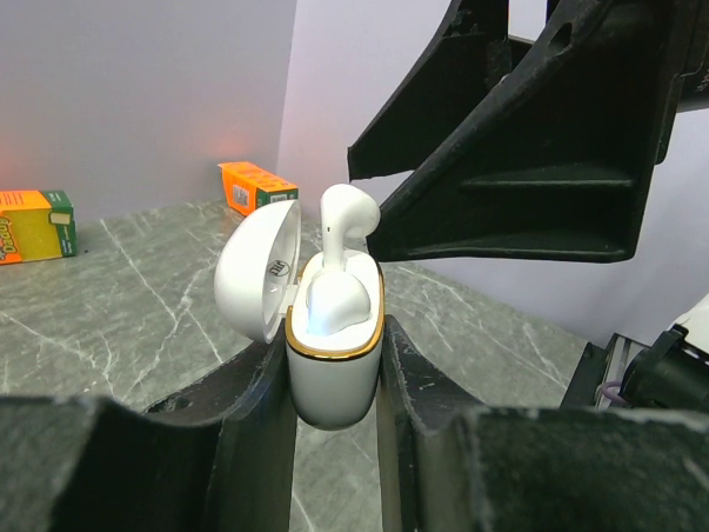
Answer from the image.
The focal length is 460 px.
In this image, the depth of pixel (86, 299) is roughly 542 mm.
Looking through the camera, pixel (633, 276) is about 655 mm away.
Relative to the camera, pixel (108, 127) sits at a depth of 689 mm.
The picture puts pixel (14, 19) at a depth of 550 mm.
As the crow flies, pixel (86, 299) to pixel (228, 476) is 567 mm.
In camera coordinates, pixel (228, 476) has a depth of 61 mm.
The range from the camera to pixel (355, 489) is 379 mm.
